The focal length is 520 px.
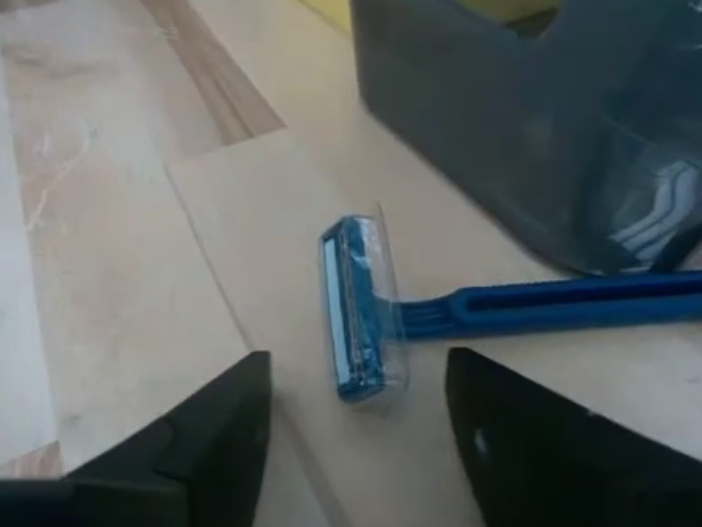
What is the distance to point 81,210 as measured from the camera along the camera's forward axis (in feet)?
0.492

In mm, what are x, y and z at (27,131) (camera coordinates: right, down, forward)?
(-116, -48, 177)

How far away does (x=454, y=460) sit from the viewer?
102 millimetres

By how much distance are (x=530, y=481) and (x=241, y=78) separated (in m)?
0.177

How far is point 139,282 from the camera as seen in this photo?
132 mm

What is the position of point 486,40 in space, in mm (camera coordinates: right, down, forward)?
(31, -51, 122)

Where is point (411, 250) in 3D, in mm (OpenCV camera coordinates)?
(16, -3, 140)

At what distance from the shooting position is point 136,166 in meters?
0.164

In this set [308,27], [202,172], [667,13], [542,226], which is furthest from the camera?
[308,27]

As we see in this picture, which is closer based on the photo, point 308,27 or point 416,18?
point 416,18

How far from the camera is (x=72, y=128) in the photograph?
0.179m

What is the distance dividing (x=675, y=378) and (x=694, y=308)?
0.019 m

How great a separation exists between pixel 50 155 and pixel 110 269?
63mm

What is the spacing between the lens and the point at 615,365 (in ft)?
0.385

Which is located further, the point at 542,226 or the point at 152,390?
the point at 542,226

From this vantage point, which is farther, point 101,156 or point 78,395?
point 101,156

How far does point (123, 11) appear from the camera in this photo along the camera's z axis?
244mm

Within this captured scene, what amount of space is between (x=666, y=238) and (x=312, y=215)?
0.088 meters

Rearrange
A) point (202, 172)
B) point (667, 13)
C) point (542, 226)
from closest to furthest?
point (667, 13)
point (542, 226)
point (202, 172)

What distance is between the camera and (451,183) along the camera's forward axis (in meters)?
0.159

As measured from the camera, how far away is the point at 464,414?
0.316 ft

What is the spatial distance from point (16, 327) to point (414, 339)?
0.098 m
